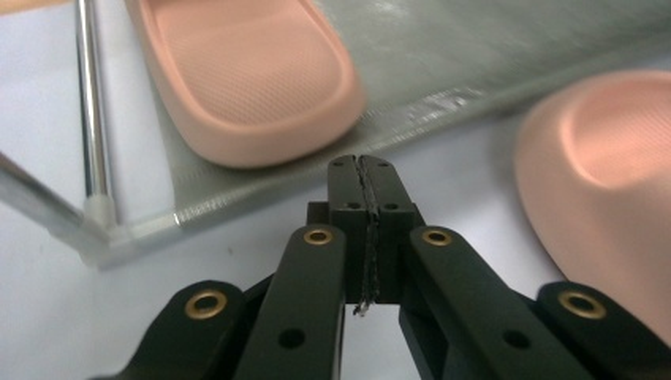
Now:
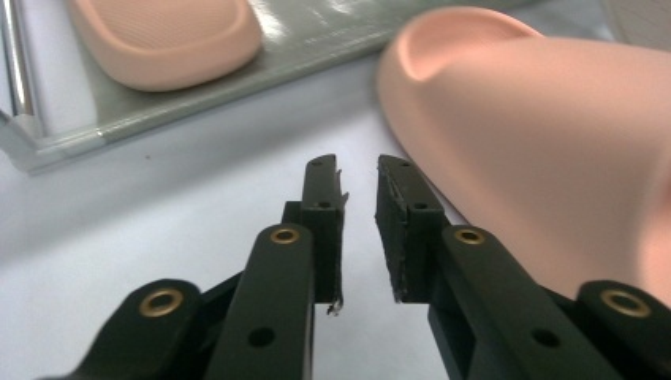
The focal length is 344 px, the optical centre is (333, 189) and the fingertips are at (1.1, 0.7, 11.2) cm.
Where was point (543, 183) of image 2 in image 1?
out of view
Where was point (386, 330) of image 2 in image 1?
out of view
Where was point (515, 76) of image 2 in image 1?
out of view
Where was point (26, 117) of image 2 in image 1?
[99, 199]
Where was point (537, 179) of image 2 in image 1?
out of view
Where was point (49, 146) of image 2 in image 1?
[123, 236]
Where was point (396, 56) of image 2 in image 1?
[557, 143]
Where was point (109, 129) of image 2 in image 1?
[188, 215]
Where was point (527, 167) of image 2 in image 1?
out of view
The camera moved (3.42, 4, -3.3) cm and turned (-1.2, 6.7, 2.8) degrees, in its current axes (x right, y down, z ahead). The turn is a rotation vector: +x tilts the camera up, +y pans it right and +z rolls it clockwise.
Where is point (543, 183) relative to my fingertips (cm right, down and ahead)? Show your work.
In image 1: out of view, so can't triangulate
Depth: about 11.8 cm
Right of the camera = (x - centre x) * depth / focal length = (543 - 333) * 11.8 / 344 = 7.2 cm
Down from the camera = (y - centre y) * depth / focal length = (183 - 189) * 11.8 / 344 = -0.2 cm
Offset = (right, down, depth) - fingertips = (7.2, -0.2, 11.8) - (1.1, 0.7, 11.2) = (6.1, -0.9, 0.6) cm
Would the fingertips close on that exact spot? no
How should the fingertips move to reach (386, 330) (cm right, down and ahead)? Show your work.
In image 1: out of view, so can't triangulate
Depth: about 13.3 cm
Right of the camera = (x - centre x) * depth / focal length = (386 - 333) * 13.3 / 344 = 2.0 cm
Down from the camera = (y - centre y) * depth / focal length = (330 - 189) * 13.3 / 344 = 5.5 cm
Offset = (right, down, depth) - fingertips = (2.0, 5.5, 13.3) - (1.1, 0.7, 11.2) = (0.9, 4.8, 2.1) cm
Would the fingertips close on that exact spot? no
